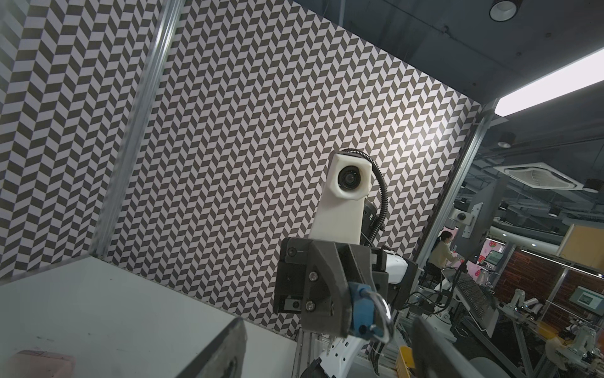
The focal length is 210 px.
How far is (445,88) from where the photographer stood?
2.235ft

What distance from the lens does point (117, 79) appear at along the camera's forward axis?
56.5 cm

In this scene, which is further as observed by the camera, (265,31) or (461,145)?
(461,145)

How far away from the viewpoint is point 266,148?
27.07 inches

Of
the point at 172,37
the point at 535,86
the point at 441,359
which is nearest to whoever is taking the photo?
the point at 441,359

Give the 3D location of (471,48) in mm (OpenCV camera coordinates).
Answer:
(1865, -1949, 2744)

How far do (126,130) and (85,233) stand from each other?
318 mm

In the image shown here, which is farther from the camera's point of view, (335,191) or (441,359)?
(335,191)

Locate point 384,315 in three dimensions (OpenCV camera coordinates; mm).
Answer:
(30, 52, 110)

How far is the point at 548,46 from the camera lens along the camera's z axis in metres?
2.350

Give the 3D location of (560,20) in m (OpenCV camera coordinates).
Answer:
(2.296, -1.753, 2.098)

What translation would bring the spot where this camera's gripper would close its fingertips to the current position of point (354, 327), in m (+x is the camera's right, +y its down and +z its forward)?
(0.015, 0.009, 0.020)

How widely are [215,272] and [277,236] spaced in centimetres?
25.2

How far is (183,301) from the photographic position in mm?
640

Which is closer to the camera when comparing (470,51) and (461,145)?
(461,145)

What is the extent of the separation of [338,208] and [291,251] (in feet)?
0.170

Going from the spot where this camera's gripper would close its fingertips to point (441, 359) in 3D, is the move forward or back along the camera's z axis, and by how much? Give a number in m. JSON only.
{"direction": "back", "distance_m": 0.025}

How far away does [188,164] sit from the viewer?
2.253ft

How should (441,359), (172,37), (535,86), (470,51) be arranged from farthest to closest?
(470,51), (172,37), (535,86), (441,359)

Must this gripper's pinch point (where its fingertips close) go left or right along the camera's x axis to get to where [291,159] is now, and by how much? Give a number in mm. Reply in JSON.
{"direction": "left", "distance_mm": 110}

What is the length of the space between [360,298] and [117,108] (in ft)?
2.716

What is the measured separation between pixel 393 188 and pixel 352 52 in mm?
420

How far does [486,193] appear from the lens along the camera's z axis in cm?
63.9

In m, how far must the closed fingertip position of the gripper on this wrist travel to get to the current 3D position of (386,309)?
0.037

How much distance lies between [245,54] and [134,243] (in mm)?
690

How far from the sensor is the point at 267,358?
595mm

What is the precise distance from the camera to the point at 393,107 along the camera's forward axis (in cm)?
68.1
